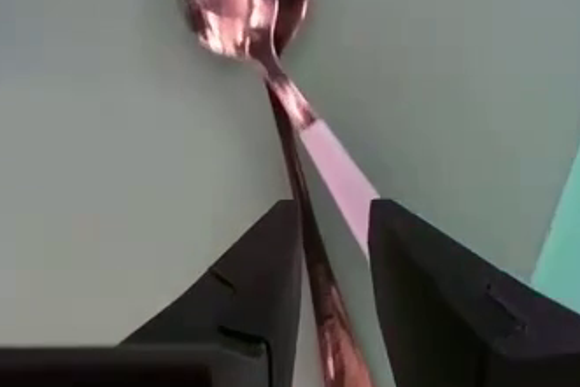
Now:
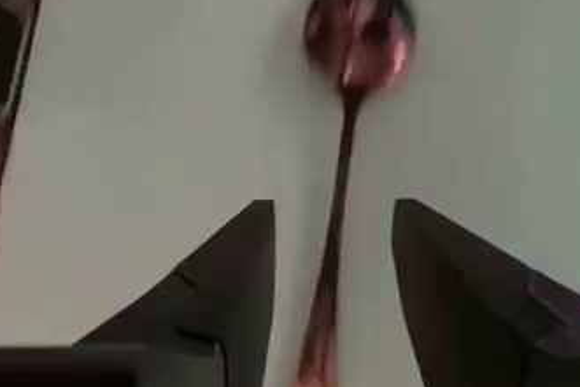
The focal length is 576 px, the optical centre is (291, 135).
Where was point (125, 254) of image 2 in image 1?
[101, 244]
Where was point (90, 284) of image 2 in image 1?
[61, 279]
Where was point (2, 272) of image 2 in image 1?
out of view
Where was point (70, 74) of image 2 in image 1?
[31, 33]
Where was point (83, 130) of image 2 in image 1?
[47, 99]
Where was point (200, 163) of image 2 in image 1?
[187, 136]
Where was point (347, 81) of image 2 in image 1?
moved
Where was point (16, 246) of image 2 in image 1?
out of view
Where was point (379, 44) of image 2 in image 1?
moved
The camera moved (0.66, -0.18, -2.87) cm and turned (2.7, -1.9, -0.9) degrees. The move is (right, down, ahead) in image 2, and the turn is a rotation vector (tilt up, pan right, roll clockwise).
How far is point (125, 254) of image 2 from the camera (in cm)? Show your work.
In image 1: (101, 244)
Lens distortion: small
Corrected for the turn = (101, 244) rotated by (-2.7, 1.9, 0.9) degrees = (118, 268)
Parallax in y = 268 - 254 = 14 px
Pixels from centre = 268 - 135 = 133 px
Depth = (focal length * move down - pixels from centre * move ahead) / parallax = (576 * (-0.18) - 133 * (-2.87)) / 14 = (-103.68 - (-381.71)) / 14 = 278.03 / 14 = 19.9 cm
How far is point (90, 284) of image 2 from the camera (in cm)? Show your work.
In image 1: (61, 279)
Lens distortion: small
Corrected for the turn = (61, 279) rotated by (-2.7, 1.9, 0.9) degrees = (78, 303)
Parallax in y = 303 - 284 = 19 px
Pixels from centre = 303 - 135 = 168 px
Depth = (focal length * move down - pixels from centre * move ahead) / parallax = (576 * (-0.18) - 168 * (-2.87)) / 19 = (-103.68 - (-482.16)) / 19 = 378.48 / 19 = 19.9 cm
